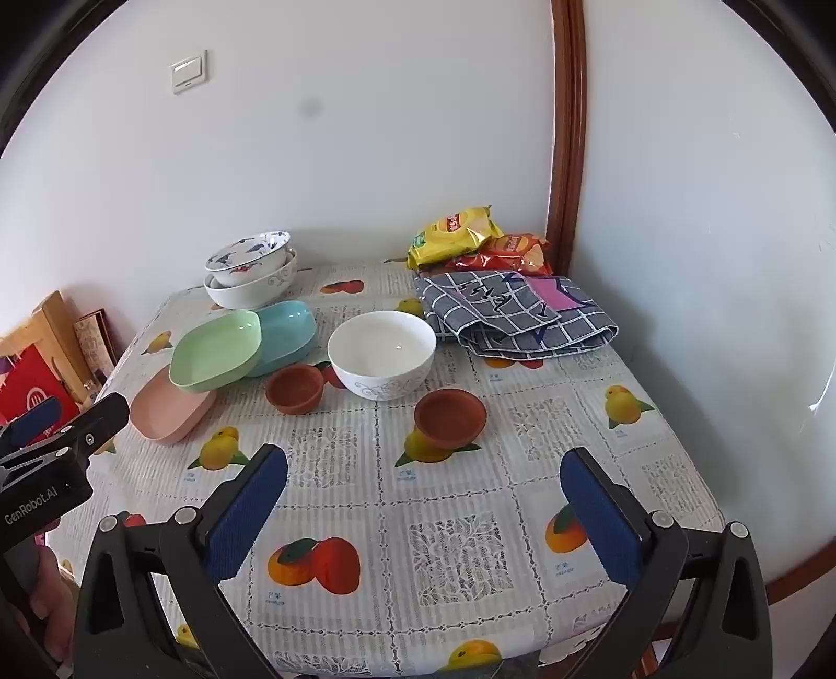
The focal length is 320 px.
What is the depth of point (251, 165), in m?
0.515
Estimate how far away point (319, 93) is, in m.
0.453
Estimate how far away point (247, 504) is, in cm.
7.5
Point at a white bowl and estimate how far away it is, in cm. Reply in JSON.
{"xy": [379, 352], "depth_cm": 40.5}
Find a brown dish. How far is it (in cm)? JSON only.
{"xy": [294, 390], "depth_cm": 36.7}
